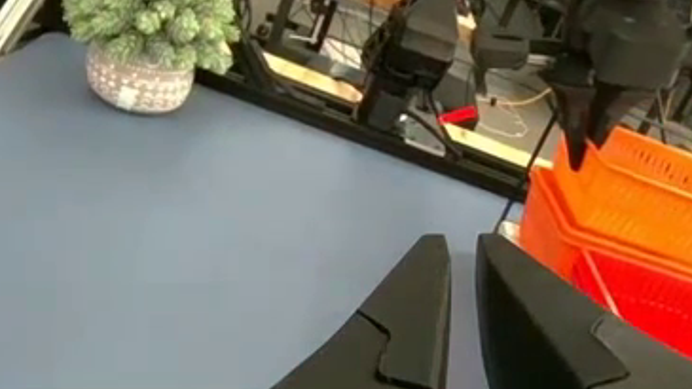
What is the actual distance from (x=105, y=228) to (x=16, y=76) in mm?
222

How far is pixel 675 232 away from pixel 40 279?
432mm

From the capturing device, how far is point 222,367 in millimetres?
366

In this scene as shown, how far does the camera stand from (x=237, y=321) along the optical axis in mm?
400

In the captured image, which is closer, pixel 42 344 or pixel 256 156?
pixel 42 344

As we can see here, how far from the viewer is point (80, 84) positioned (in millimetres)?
594

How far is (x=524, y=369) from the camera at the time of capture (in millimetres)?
77

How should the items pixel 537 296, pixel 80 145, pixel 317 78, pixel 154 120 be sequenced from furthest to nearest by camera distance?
pixel 317 78
pixel 154 120
pixel 80 145
pixel 537 296

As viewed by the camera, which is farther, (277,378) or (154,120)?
(154,120)

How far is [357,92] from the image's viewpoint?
763 mm

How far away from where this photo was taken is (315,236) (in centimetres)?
50.7

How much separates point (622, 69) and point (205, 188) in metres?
0.330

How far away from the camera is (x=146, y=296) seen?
0.394 meters

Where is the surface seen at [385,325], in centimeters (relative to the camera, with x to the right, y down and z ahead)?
(0.5, 1.5, 7.2)

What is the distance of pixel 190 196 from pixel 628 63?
1.098 feet

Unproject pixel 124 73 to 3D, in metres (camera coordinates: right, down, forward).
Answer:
(-0.188, -0.105, 0.549)

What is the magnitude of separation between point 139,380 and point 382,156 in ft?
1.298

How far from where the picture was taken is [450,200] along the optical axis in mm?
644

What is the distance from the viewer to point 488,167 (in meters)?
0.721

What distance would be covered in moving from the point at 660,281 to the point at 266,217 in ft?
0.985

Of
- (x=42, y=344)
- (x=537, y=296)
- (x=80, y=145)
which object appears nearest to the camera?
(x=537, y=296)

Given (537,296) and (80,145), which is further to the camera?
(80,145)

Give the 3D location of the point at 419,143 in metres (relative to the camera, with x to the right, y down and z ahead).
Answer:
(0.086, -0.059, 0.703)
